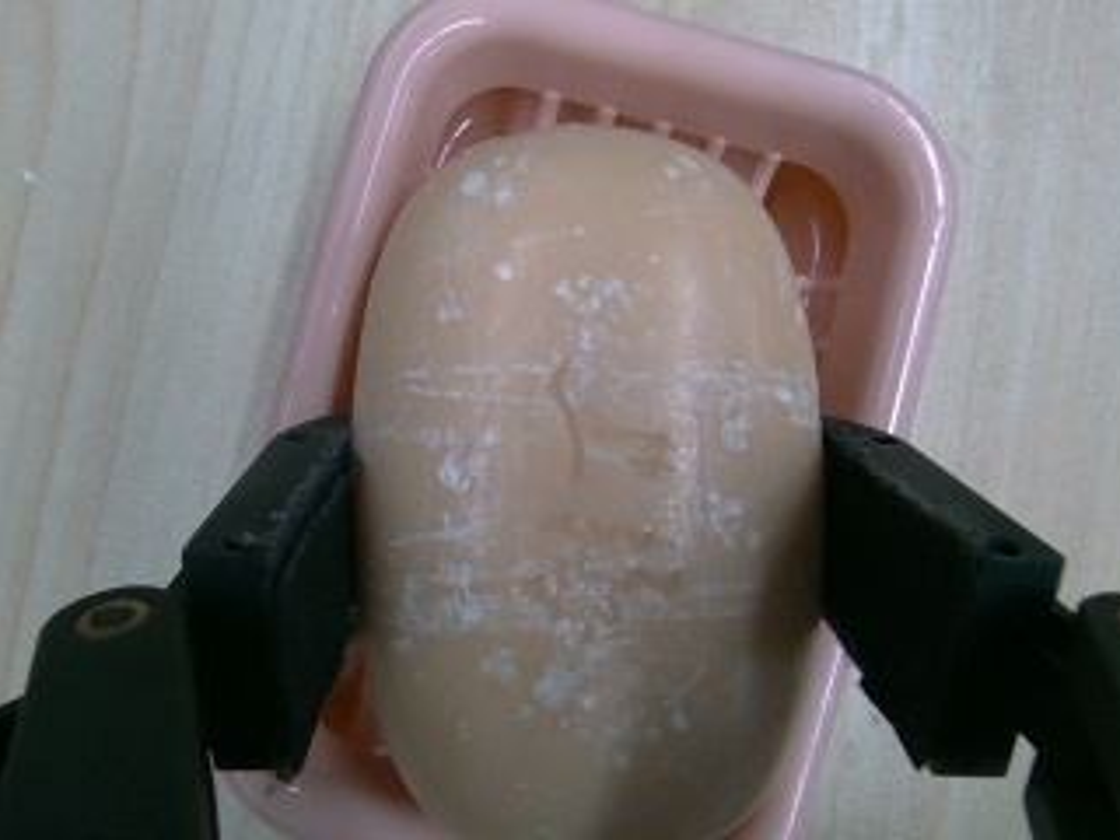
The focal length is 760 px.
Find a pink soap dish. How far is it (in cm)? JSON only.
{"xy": [491, 68], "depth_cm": 10.9}
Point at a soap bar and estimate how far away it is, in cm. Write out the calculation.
Pixel: (589, 498)
Opposite edges: (362, 483), (820, 483)
Size in the image = 820 - 362 = 458 px
True size ≈ 5.0 cm
Distance = focal length × true size / size in the image = 760 × 5.0 / 458 = 8.3 cm
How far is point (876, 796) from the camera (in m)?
0.136
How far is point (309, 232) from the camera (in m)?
0.134
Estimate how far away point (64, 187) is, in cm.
13.2
